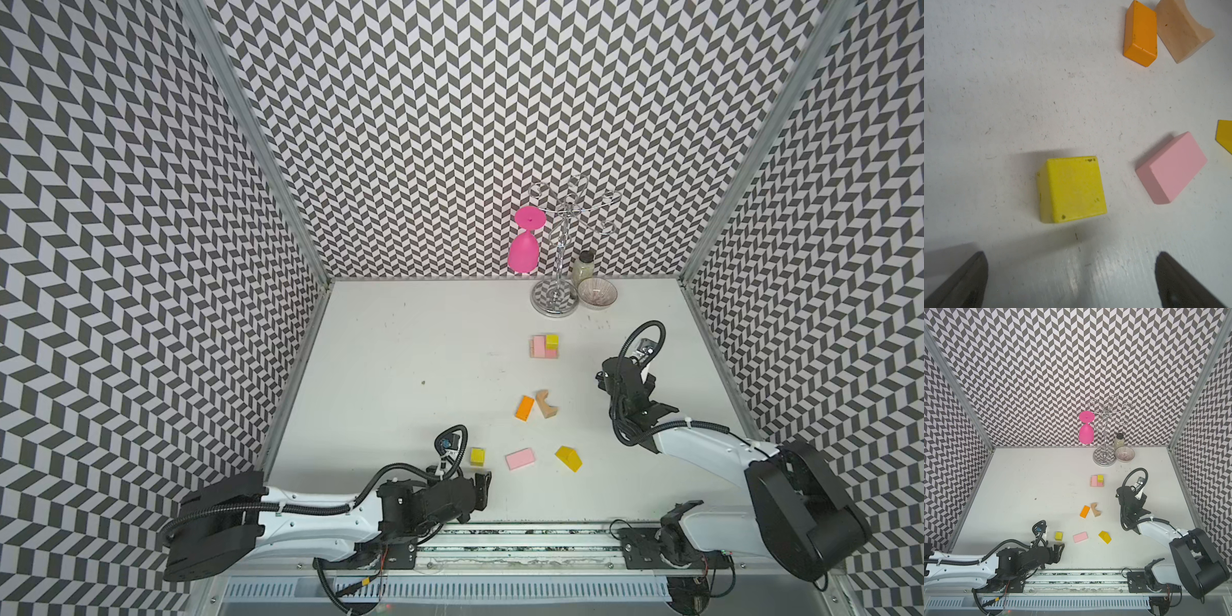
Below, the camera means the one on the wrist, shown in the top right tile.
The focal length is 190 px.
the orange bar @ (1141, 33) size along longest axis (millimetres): 61
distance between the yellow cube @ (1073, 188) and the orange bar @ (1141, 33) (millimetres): 157
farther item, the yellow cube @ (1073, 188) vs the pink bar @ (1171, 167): pink bar
